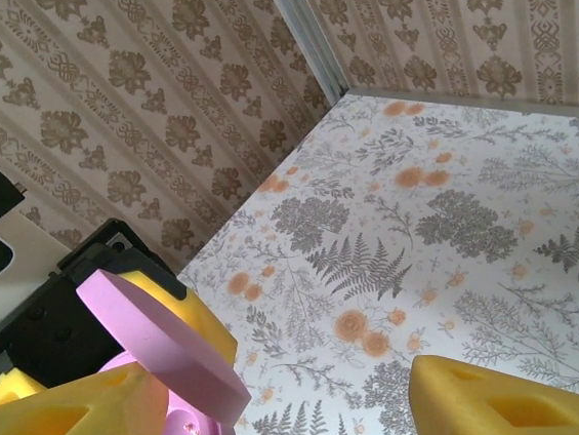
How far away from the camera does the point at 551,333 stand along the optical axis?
370mm

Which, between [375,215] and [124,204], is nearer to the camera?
[375,215]

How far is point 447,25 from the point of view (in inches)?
23.28

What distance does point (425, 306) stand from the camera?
450 mm

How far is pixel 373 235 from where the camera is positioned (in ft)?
1.82

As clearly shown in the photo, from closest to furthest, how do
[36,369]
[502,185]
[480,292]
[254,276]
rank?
[36,369]
[480,292]
[502,185]
[254,276]

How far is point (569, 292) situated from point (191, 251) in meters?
0.64

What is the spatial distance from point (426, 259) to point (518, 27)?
32.5cm

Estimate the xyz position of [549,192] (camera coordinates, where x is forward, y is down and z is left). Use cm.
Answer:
(46.2, -2.9, -30.0)

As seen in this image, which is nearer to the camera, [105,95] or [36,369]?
[36,369]

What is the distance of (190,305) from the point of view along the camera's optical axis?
15.1 centimetres

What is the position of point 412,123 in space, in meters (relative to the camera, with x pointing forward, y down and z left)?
(0.665, -0.155, -0.203)

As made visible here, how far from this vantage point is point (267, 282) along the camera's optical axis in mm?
600

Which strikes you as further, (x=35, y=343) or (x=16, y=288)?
(x=16, y=288)

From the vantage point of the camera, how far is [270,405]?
468mm

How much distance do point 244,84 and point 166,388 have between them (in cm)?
74.6

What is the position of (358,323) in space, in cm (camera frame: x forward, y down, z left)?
(47.9, 12.7, -8.2)

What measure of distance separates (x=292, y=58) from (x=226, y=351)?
77.4cm

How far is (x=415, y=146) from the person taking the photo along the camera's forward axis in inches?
24.62

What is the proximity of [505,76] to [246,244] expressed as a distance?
0.47 metres

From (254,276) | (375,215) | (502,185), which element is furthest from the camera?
(254,276)

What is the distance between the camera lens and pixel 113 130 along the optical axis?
2.180 feet

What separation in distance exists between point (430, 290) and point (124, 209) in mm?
534
